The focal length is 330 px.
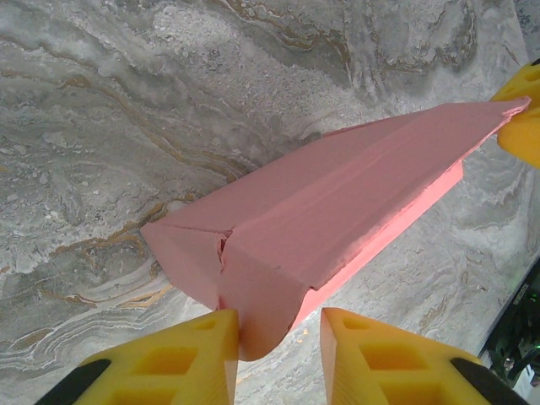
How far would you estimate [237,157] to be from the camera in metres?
0.225

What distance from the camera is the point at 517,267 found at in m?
0.438

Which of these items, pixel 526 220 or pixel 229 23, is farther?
pixel 526 220

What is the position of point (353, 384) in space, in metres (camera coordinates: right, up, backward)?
(0.014, -0.031, -0.056)

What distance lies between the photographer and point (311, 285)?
0.077 meters

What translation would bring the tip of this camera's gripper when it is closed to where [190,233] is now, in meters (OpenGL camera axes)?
(-0.034, 0.023, -0.038)

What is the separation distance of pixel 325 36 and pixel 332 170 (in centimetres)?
18.7

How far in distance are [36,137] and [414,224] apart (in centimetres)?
30.7

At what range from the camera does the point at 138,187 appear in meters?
0.190

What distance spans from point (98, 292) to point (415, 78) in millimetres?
340

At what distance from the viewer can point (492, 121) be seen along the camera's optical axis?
0.482ft

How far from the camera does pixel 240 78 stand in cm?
23.0

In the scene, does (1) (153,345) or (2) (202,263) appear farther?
(2) (202,263)

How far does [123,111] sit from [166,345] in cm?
15.7

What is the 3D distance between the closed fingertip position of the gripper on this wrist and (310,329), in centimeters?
16.9

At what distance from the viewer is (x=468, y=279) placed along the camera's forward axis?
1.217 ft

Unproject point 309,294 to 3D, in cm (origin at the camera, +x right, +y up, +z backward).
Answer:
(0.8, -2.2, -8.0)

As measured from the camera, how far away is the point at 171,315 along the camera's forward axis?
0.195 meters

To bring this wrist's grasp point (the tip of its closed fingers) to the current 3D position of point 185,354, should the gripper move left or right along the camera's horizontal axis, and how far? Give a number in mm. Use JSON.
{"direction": "left", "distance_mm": 20}

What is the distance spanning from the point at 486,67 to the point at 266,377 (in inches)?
17.92

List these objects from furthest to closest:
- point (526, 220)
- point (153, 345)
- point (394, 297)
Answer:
1. point (526, 220)
2. point (394, 297)
3. point (153, 345)

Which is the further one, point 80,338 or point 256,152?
point 256,152

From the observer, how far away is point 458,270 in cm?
36.1

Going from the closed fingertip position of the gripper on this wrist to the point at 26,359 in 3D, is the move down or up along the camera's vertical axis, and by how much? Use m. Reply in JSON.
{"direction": "down", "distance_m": 0.040}

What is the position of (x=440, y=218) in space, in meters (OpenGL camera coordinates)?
(0.176, -0.016, -0.348)

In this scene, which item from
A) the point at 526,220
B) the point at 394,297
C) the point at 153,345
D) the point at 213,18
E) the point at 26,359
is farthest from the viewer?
the point at 526,220

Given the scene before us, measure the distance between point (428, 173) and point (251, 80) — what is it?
0.157m
